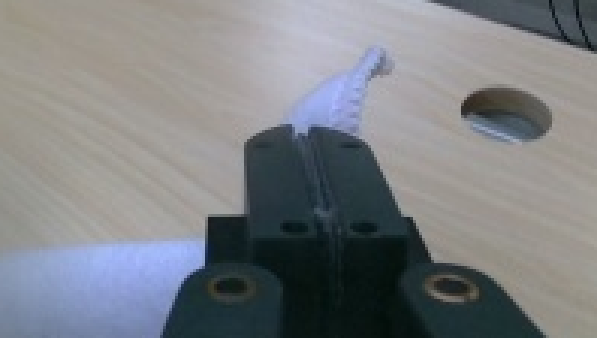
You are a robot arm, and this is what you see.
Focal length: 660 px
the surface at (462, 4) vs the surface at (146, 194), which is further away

surface at (462, 4)

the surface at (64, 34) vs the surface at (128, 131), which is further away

surface at (64, 34)

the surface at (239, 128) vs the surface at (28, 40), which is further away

surface at (28, 40)

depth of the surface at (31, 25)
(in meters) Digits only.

0.481

